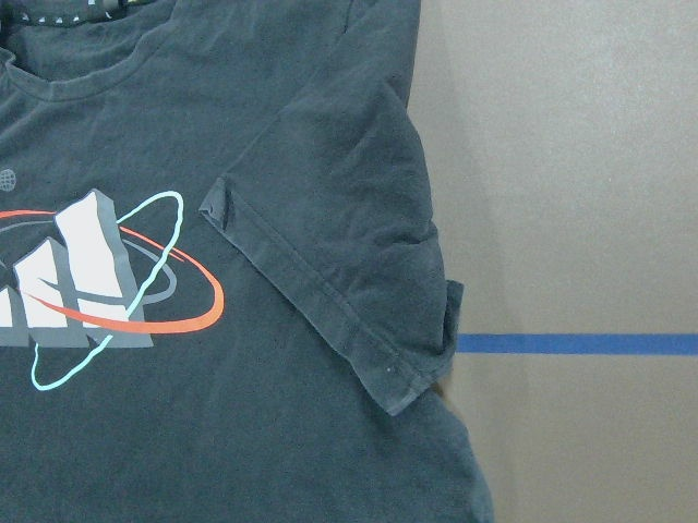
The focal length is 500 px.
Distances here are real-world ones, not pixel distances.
**How far apart, point to point, are the point at <546, 449> and the point at <221, 178>?**
244 millimetres

**Which lies at a shorter distance from the camera: the point at <227, 83> or the point at <546, 449>?**
the point at <546, 449>

**Who is nearer to the camera, the point at <501, 53> or the point at <77, 277>?**
the point at <501, 53>

**The point at <221, 178> vs the point at <376, 415>, which is nearer the lens?**
the point at <376, 415>

